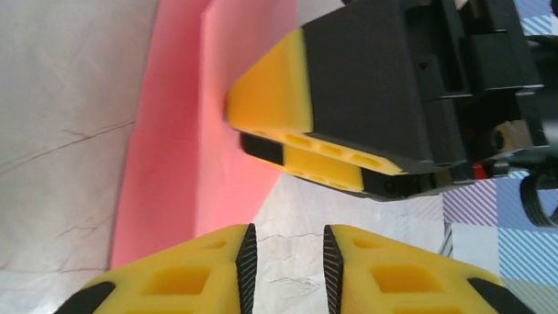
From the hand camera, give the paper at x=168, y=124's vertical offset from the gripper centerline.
0.4 cm up
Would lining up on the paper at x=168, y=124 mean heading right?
no
